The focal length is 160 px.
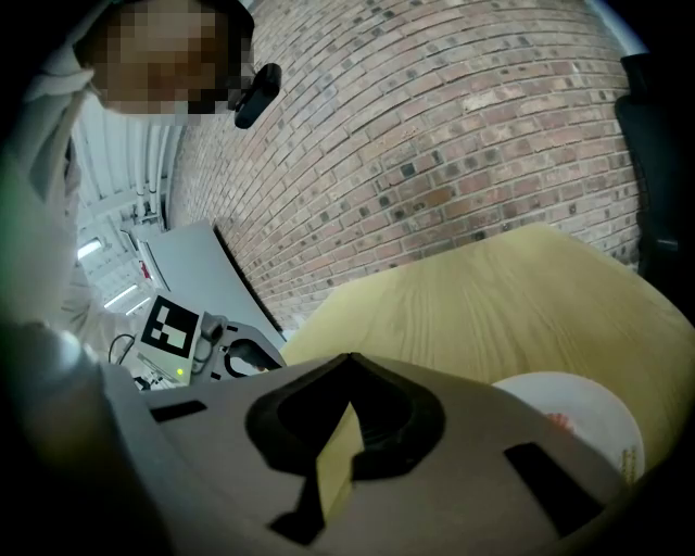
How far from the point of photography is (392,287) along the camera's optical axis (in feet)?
1.186

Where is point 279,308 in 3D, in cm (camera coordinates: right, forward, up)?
(-56.2, 124.3, -29.8)

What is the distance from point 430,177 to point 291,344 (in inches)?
24.69

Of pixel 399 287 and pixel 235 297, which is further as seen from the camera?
pixel 235 297

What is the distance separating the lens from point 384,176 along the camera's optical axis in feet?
1.698

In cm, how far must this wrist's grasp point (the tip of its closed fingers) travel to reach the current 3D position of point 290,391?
5.2

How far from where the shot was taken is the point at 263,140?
0.618 metres

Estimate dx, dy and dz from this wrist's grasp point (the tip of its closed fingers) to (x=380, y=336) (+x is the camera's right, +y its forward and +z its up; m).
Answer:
(0.054, 0.129, -0.044)

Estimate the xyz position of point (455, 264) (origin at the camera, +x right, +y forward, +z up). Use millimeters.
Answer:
(221, 306, 16)

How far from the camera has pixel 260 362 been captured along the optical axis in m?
0.215

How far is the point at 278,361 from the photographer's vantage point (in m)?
0.209

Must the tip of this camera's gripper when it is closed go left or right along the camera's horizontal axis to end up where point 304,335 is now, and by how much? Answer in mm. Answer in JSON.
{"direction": "left", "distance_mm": 96}

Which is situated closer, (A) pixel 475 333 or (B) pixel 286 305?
(A) pixel 475 333

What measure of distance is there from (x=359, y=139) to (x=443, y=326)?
619 mm

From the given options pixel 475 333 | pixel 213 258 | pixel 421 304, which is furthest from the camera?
pixel 213 258

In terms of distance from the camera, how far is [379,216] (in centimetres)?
59.5

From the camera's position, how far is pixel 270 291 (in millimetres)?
1173

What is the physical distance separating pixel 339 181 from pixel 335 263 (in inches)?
14.53

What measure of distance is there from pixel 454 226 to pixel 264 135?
93.0 cm

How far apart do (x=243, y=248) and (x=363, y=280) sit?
1026 millimetres

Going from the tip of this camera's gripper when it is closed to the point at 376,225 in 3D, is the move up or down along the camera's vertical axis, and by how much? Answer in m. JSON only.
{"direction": "up", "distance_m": 0.235}

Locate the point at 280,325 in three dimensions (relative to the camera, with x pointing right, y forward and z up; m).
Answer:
(-0.621, 1.378, -0.482)

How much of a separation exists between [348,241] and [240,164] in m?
0.790

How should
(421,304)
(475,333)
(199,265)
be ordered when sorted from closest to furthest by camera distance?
(475,333) → (421,304) → (199,265)

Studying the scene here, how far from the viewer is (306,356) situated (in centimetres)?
27.2

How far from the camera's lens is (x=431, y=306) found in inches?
9.26

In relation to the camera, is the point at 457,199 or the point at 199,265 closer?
the point at 457,199
